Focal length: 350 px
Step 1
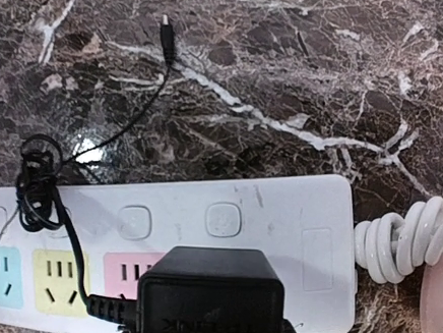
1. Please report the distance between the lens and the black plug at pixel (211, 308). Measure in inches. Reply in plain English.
Around 3.1 in.
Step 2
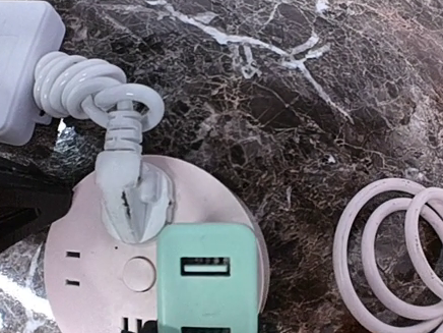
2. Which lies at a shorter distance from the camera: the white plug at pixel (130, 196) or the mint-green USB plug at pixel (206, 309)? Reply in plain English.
The mint-green USB plug is closest.
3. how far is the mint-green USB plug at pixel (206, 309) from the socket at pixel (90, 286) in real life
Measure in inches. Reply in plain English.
I get 3.2 in.
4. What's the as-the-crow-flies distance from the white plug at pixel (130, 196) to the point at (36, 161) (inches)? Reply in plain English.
I'd say 3.5 in.
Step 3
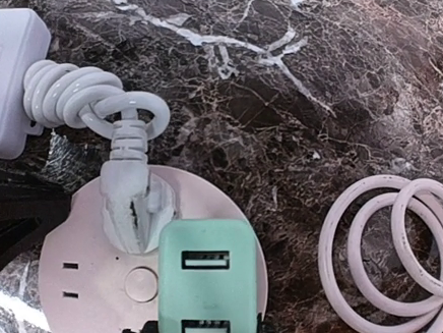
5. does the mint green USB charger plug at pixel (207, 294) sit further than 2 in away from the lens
Yes
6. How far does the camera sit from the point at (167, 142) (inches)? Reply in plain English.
The camera is 7.0 in from the point at (167, 142).
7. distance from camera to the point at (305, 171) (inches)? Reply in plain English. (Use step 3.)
The point at (305, 171) sits about 7.1 in away.
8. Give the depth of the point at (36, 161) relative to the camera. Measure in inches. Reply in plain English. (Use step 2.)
6.9 in, roughly.
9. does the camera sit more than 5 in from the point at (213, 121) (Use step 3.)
Yes
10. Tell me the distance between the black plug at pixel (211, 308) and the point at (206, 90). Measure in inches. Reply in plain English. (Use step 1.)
Straight line: 5.6 in.
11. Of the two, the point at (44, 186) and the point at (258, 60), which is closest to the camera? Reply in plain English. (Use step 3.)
The point at (44, 186) sits closer.
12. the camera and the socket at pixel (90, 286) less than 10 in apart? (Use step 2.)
Yes
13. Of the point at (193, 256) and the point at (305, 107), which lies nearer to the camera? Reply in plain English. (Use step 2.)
The point at (193, 256) is the nearer one.
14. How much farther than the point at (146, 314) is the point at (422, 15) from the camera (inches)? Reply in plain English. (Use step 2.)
The point at (422, 15) sits 2.7 in further back.
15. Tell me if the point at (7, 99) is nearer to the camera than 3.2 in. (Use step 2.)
No
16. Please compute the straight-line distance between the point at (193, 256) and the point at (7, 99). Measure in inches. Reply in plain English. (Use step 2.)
Roughly 5.2 in.
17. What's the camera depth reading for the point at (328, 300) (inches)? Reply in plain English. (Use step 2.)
The point at (328, 300) sits about 6.8 in away.
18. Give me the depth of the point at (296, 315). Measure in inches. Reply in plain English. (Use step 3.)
About 6.7 in.
